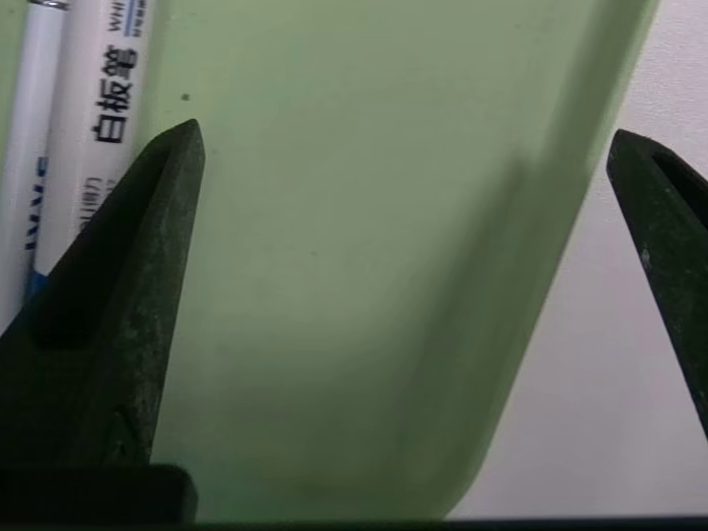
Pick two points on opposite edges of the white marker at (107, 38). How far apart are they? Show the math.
Physical size ≈ 1.5 cm
Opposite edges: (67, 32), (147, 44)
Size in the image = √((147 − 67)² + (44 − 32)²) = 81 px
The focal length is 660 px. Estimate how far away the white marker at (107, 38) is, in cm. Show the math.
Distance = focal length × physical size / size in the image = 660 × 1.5 / 81 = 12.2 cm
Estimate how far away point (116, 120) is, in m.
0.134
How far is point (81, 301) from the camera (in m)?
0.083
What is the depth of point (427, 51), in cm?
14.1
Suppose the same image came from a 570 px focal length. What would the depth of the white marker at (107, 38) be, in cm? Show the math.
Distance = focal length × physical size / size in the image = 570 × 1.5 / 81 = 10.6 cm
